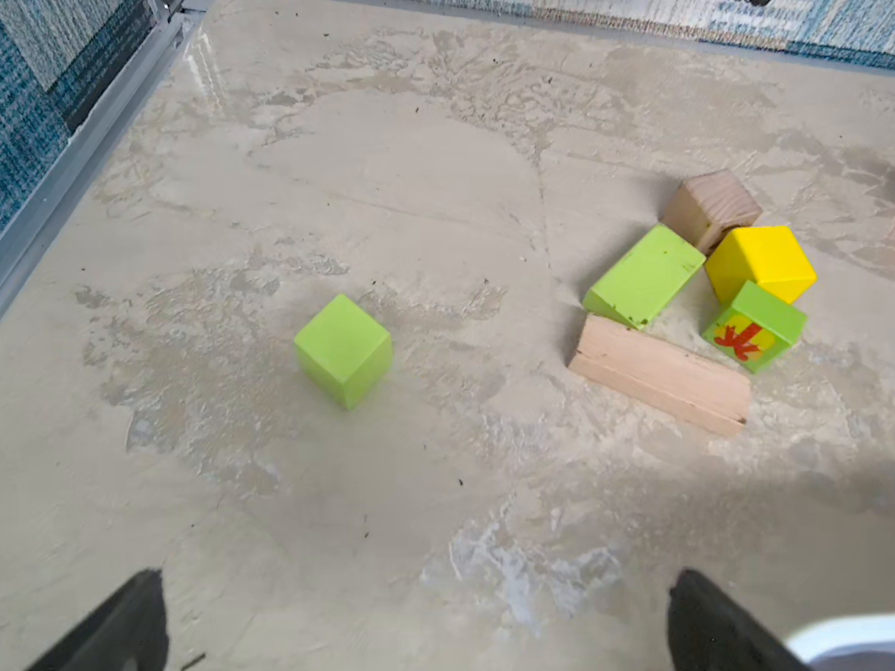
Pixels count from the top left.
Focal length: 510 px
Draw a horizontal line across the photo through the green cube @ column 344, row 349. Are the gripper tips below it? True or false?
true
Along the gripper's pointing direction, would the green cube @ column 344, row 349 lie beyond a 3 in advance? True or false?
true
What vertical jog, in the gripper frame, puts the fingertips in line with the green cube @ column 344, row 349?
down: 1.0 in
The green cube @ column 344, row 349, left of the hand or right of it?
left
